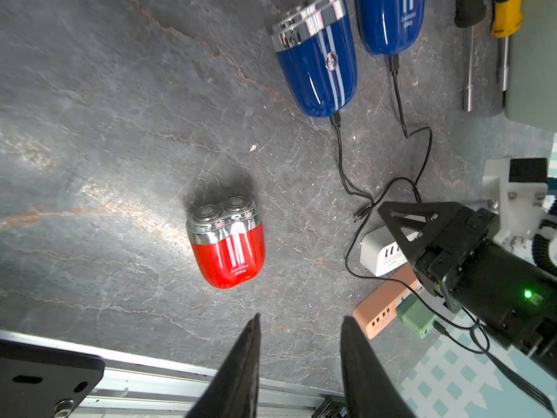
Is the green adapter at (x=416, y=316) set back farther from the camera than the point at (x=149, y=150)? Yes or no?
Yes
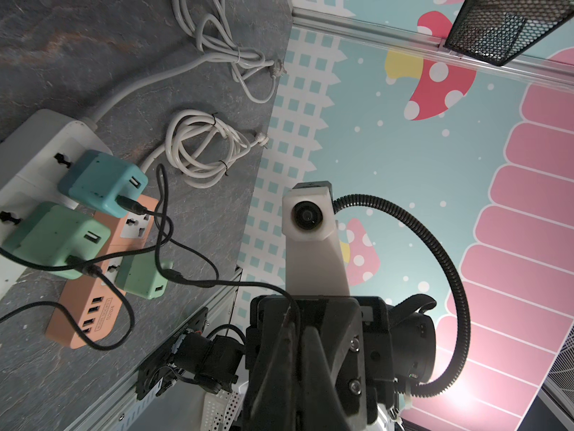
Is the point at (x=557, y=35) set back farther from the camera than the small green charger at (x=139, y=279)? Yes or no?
Yes
